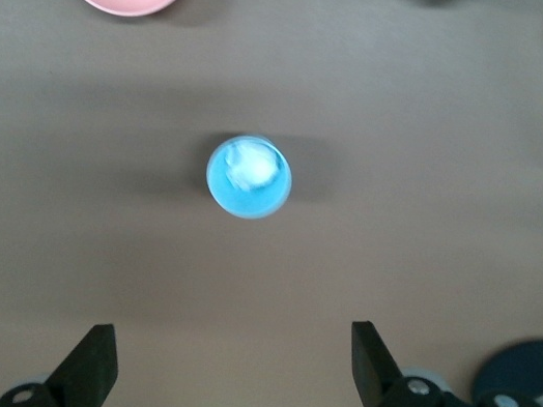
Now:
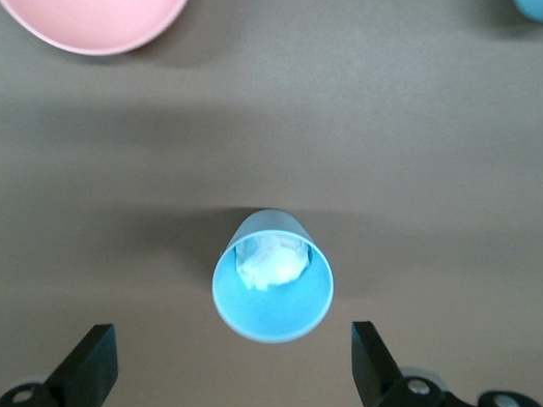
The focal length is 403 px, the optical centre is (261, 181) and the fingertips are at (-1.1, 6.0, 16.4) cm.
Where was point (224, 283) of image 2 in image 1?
[217, 182]
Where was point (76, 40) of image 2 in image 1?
[111, 4]
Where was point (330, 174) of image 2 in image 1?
[295, 108]
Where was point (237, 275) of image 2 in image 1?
[227, 179]
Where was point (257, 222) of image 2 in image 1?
[240, 138]
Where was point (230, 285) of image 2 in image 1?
[222, 184]
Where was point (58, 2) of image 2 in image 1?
out of view
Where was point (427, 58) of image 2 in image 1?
[368, 21]
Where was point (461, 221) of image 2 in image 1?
[394, 145]
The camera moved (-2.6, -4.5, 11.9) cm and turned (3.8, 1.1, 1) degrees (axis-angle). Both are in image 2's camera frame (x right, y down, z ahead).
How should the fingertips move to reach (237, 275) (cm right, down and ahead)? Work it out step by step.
Same point in image 1: (227, 179)
Lens distortion: small
With the camera's turn undone = (227, 179) rotated by (-3.8, -1.1, -1) degrees = (219, 206)
Disparity in y = 206 - 275 = -69 px
Pixels from centre = 206 - 181 = 25 px
Depth = (focal length * move down - pixels from centre * move ahead) / disparity = (403 * (-4.5) - 25 * 11.9) / (-69) = (-1813.5 - 297.5) / (-69) = -2111 / (-69) = 30.6 cm
Right of the camera = (x - centre x) * depth / focal length = (237 - 261) * 30.6 / 403 = -1.8 cm
Down from the camera = (y - centre y) * depth / focal length = (275 - 181) * 30.6 / 403 = 7.1 cm
Offset = (right, down, depth) - fingertips = (-1.8, 7.1, 30.6) - (-1.1, 6.0, 16.4) = (-0.7, 1.1, 14.2) cm
Between the fingers? no
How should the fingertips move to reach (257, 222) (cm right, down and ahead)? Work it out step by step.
Same point in image 1: (240, 138)
Lens distortion: small
With the camera's turn undone = (240, 138) rotated by (-3.8, -1.1, -1) degrees = (232, 165)
Disparity in y = 165 - 222 = -57 px
Pixels from centre = 165 - 181 = -16 px
Depth = (focal length * move down - pixels from centre * move ahead) / disparity = (403 * (-4.5) - (-16) * 11.9) / (-57) = (-1813.5 - (-190.4)) / (-57) = -1623.1 / (-57) = 28.5 cm
Right of the camera = (x - centre x) * depth / focal length = (257 - 261) * 28.5 / 403 = -0.3 cm
Down from the camera = (y - centre y) * depth / focal length = (222 - 181) * 28.5 / 403 = 2.9 cm
Offset = (right, down, depth) - fingertips = (-0.3, 2.9, 28.5) - (-1.1, 6.0, 16.4) = (0.8, -3.1, 12.1) cm
Between the fingers? no
